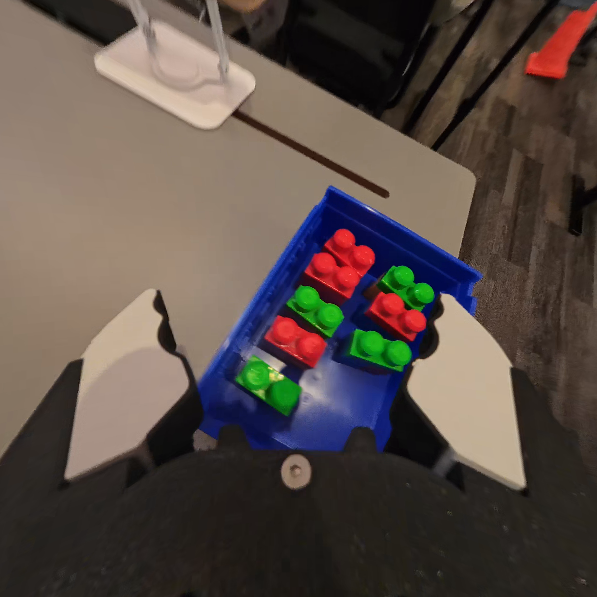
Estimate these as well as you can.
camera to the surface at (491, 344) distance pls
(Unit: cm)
8.6 centimetres
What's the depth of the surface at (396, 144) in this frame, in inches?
19.5 inches
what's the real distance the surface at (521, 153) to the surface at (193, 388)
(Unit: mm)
2644 millimetres
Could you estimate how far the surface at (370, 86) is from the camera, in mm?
982 millimetres
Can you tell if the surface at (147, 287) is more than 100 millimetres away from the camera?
yes
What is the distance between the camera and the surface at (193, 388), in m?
0.070 metres
